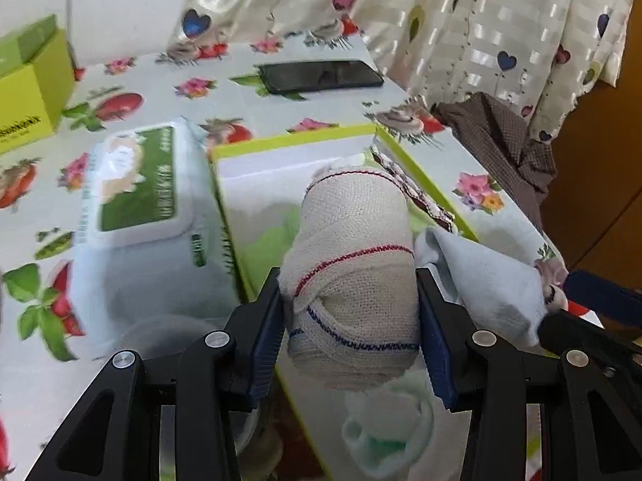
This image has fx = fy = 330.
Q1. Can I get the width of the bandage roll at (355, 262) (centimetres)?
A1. Around 4.5 centimetres

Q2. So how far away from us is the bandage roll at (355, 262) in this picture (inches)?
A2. Around 3.8 inches

